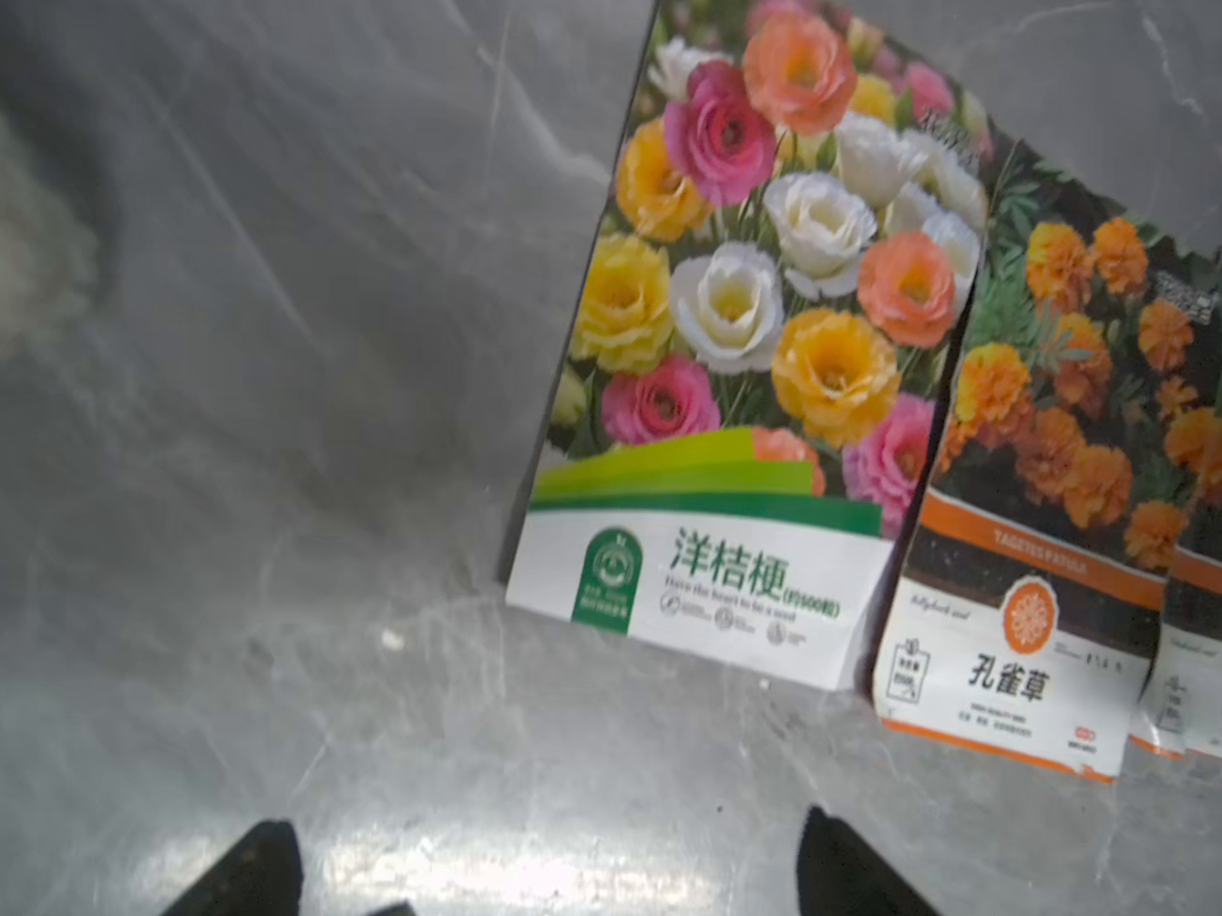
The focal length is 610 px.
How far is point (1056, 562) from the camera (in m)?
0.209
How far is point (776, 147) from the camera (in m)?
0.173
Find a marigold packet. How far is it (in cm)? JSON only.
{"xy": [1020, 630], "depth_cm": 20.6}
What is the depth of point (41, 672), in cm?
13.3
